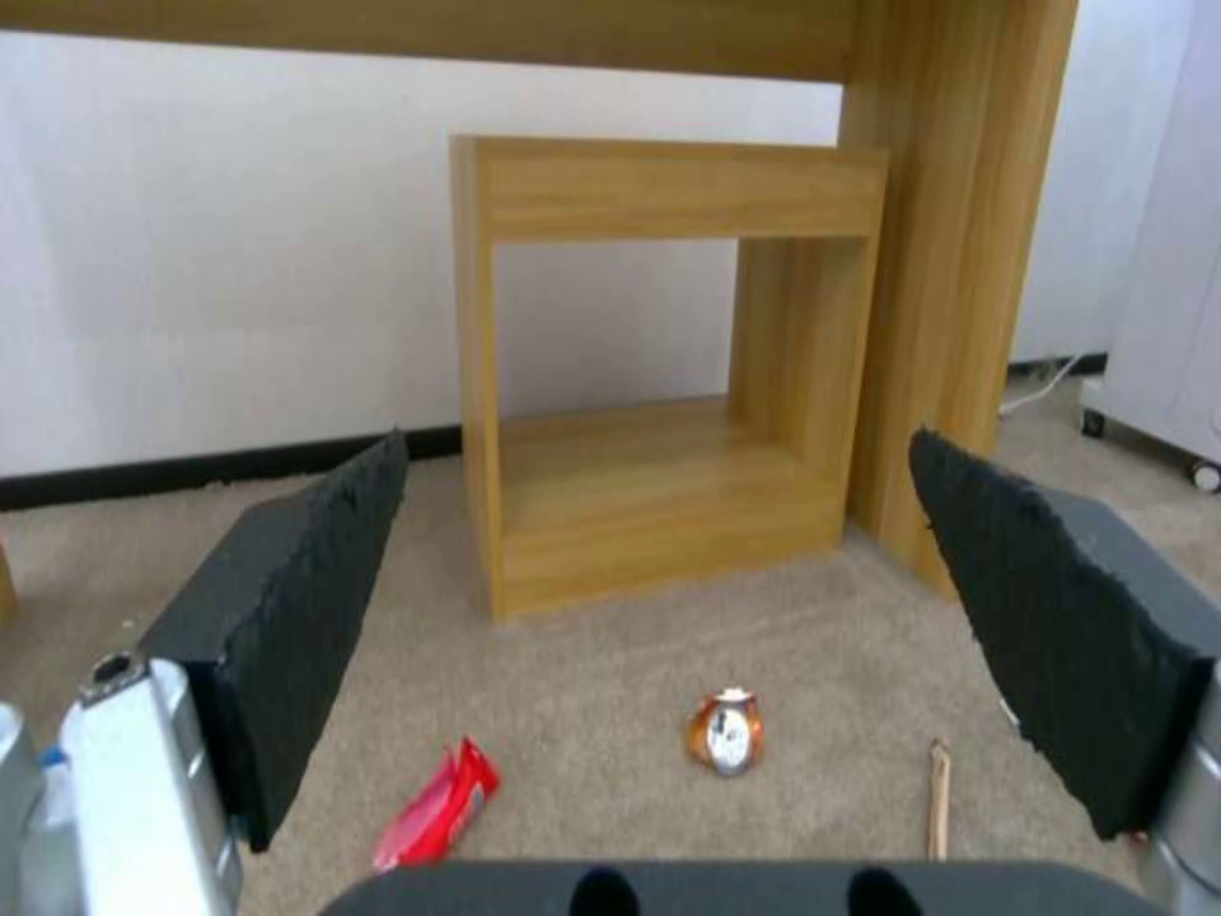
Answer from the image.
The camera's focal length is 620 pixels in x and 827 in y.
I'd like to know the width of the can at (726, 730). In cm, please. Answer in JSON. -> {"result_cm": 8.4}
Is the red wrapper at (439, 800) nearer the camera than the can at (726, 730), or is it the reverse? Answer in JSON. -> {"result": "red wrapper"}
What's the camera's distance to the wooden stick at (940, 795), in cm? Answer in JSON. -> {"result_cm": 65.3}
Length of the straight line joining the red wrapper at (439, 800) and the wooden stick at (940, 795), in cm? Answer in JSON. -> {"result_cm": 52.1}
